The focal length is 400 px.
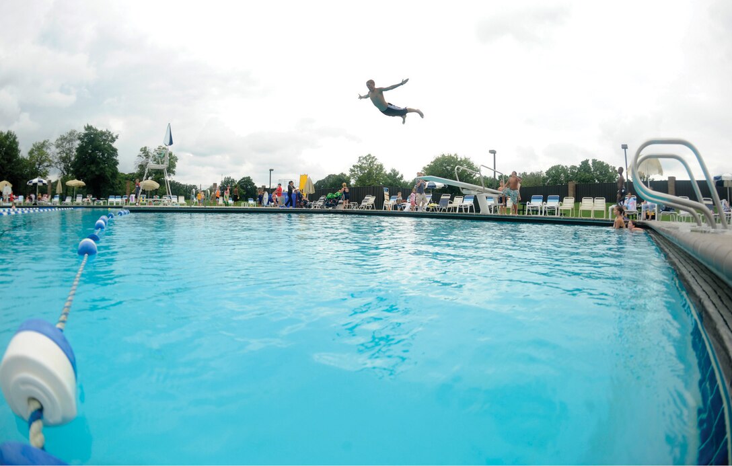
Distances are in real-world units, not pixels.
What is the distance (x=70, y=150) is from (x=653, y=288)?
64880mm

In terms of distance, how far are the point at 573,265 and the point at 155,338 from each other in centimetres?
529

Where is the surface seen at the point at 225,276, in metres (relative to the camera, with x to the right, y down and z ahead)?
(-1.68, 0.52, 4.74)

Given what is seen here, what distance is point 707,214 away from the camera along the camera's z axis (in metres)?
5.01

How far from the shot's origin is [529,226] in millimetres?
12641

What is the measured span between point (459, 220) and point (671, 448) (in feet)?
46.5

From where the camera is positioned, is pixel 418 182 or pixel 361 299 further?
pixel 418 182

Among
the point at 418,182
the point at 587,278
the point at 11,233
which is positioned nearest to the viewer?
the point at 587,278

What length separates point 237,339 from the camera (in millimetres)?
2760

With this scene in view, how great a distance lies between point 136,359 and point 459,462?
2.00 m

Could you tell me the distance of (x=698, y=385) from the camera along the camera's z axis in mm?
1886

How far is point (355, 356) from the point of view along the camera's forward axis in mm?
2469

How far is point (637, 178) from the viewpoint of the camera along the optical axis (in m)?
5.51

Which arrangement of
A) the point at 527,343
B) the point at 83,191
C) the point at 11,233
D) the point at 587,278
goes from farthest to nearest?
the point at 83,191 > the point at 11,233 > the point at 587,278 > the point at 527,343

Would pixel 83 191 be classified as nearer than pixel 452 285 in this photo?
No

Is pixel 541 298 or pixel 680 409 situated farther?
pixel 541 298

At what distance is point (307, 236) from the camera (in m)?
9.44

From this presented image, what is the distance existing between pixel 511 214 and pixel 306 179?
14.1 m

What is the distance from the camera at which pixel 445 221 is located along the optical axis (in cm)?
1493

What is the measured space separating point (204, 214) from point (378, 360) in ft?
64.0

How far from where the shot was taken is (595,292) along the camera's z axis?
403 centimetres

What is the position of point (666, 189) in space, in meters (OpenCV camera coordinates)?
(15.38, -2.20, 20.36)

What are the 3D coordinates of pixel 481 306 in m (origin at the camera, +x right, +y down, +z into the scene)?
(1.02, 0.66, 3.52)
